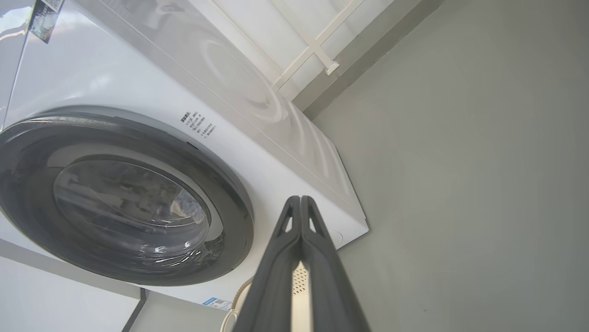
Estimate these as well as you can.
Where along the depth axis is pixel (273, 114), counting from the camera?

55.2 cm

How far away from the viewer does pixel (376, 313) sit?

47.8 cm

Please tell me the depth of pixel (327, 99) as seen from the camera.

115.6 cm

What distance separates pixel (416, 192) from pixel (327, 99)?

75.6 cm

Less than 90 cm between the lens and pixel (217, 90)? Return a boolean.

true

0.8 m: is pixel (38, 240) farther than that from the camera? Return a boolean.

false

